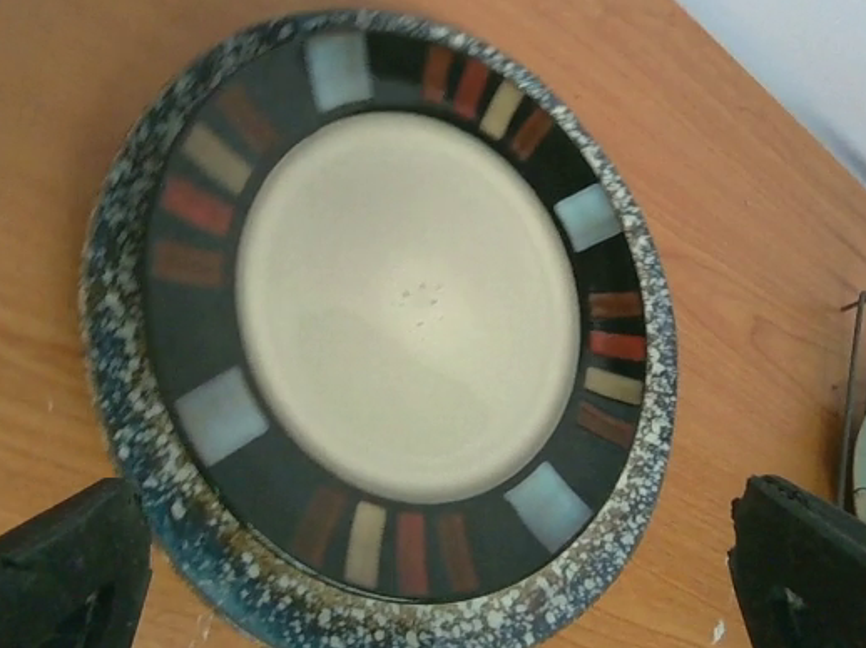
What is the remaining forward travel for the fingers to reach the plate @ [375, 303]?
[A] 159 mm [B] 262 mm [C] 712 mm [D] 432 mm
[A]
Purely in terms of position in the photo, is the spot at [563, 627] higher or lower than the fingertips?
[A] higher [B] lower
[B]
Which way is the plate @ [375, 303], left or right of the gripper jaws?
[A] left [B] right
[A]
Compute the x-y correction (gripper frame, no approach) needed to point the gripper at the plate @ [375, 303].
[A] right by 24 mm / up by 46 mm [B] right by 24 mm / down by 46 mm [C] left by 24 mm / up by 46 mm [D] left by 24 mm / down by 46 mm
[D]
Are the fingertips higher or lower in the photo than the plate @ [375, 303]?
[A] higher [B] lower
[B]
